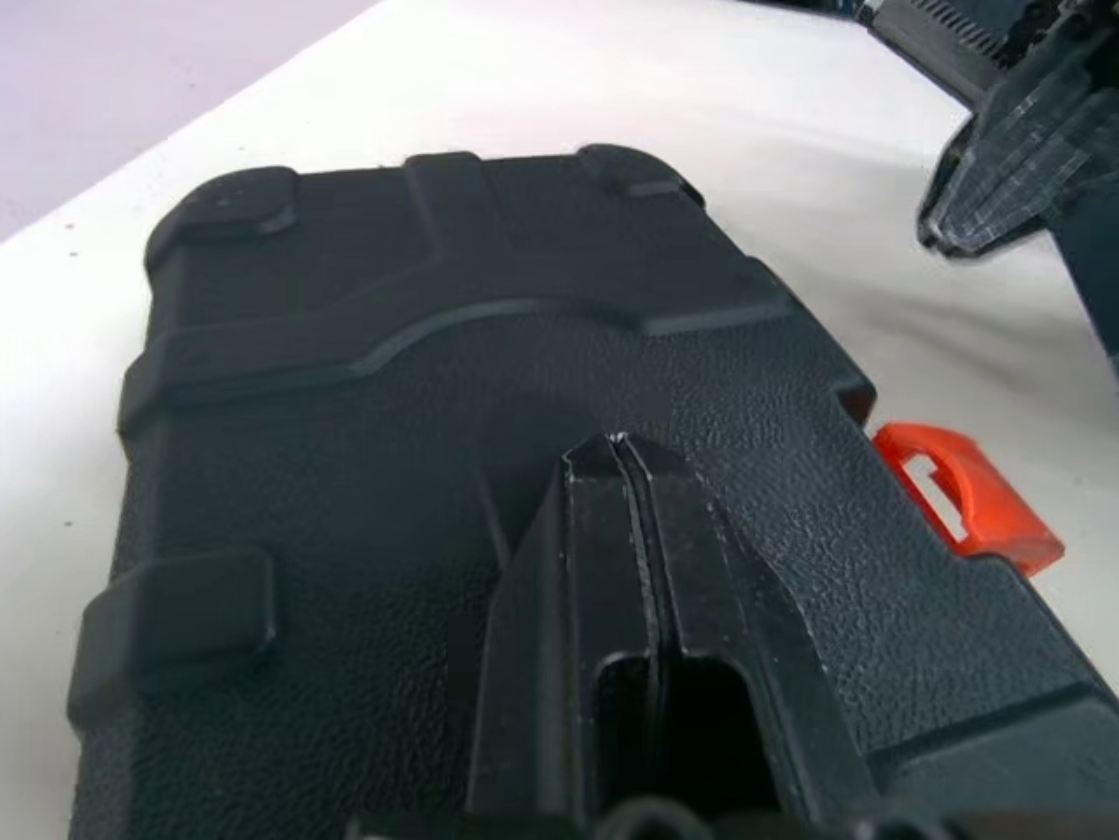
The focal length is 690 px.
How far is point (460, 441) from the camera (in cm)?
11.2
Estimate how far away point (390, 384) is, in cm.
11.9
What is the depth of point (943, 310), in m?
0.231
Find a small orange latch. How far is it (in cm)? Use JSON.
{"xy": [1000, 524], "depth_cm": 11.2}
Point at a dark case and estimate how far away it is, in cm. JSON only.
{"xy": [368, 380], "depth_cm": 12.0}
